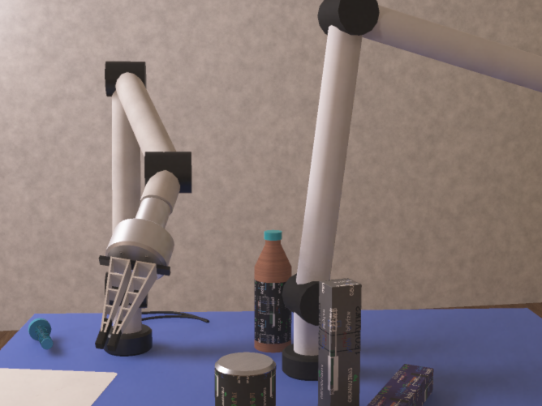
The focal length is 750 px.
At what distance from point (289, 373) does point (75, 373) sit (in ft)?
1.08

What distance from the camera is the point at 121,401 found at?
106.6 cm

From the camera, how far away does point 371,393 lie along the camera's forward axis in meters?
1.10

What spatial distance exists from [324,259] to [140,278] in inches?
11.83

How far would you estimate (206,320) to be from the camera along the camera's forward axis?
4.723 feet

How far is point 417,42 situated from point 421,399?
518 mm

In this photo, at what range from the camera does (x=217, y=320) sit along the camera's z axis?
1.46 meters

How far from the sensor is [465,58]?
3.733ft

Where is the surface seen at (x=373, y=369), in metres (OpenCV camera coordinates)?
(0.162, 0.264, 1.191)

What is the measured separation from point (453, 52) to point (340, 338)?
1.542 ft

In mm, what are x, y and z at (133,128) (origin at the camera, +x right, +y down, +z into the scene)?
(-219, -119, 1201)

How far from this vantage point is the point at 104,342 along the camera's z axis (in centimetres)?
91.6

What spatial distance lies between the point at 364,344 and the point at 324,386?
1.103 ft

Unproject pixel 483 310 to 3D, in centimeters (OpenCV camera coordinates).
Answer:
(43.0, 21.9, 152.6)

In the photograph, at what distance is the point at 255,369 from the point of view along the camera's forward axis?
0.88 metres

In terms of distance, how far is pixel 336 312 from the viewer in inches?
38.01

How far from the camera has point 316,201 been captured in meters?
1.13
